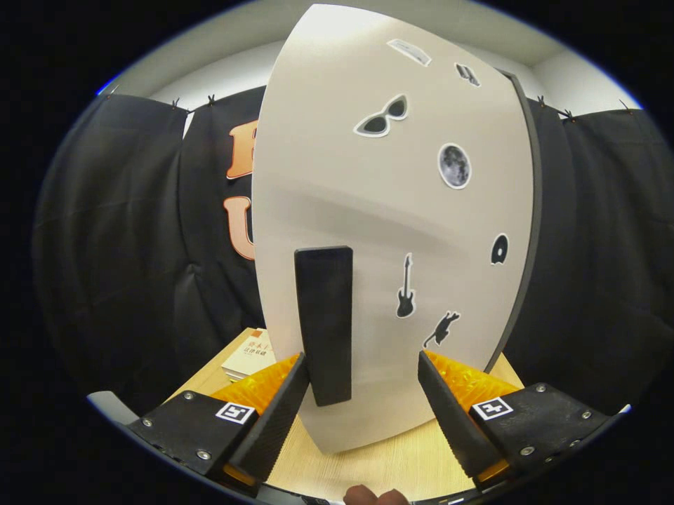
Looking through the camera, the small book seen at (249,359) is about 0.553 metres away.
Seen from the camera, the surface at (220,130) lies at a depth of 0.796 metres.
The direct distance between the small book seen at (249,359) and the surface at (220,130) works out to 1.043 metres.
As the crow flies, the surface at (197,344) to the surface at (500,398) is 1.136 metres.
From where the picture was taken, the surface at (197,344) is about 0.838 metres away.
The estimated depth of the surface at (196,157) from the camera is 0.816 metres.
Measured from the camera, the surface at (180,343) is 0.785 metres away.
